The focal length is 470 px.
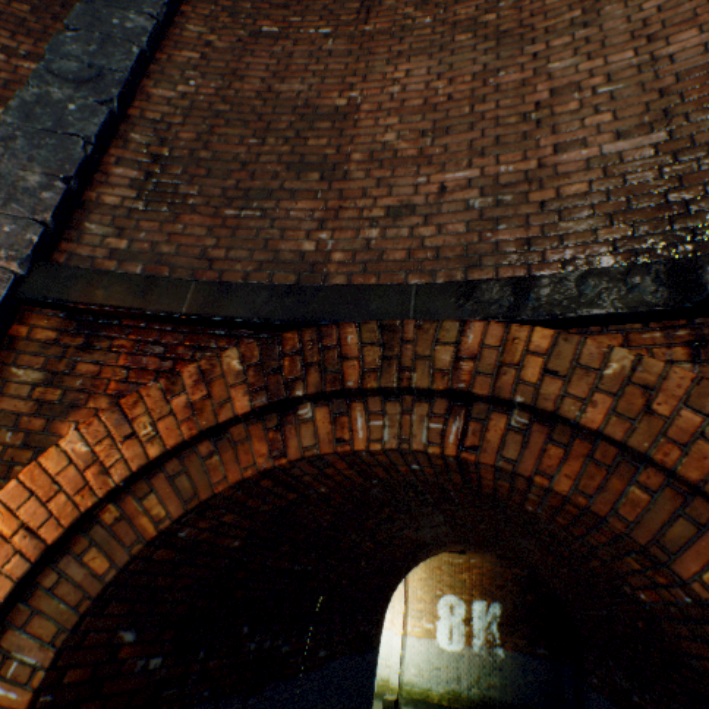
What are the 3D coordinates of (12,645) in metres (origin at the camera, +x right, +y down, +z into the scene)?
(-1.59, 1.36, 2.22)

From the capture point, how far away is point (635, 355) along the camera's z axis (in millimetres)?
2045

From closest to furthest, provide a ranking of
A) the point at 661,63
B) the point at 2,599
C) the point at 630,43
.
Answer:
the point at 2,599
the point at 661,63
the point at 630,43

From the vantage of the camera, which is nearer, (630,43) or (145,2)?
(630,43)

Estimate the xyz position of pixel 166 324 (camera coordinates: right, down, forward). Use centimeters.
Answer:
(-118, -19, 297)

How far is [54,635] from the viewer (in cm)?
225

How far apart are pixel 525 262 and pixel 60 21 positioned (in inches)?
179

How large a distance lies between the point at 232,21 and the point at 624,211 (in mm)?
3979

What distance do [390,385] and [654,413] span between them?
117 centimetres

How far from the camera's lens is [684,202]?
243 centimetres

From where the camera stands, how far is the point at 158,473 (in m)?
2.54

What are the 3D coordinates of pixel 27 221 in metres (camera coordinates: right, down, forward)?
(-2.10, -0.85, 3.05)

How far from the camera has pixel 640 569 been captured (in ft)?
6.92

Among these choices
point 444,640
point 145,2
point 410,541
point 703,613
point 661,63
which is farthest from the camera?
point 444,640

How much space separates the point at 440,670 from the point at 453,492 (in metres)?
11.9

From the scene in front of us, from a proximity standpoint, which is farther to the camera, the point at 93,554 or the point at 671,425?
the point at 93,554

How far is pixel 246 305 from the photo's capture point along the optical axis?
2.84 m

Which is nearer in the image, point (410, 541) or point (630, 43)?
point (630, 43)

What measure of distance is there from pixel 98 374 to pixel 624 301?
2.90 metres

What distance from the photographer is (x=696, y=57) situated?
279 cm

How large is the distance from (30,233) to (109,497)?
5.90 ft

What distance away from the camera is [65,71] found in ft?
12.0

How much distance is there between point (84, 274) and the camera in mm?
3017
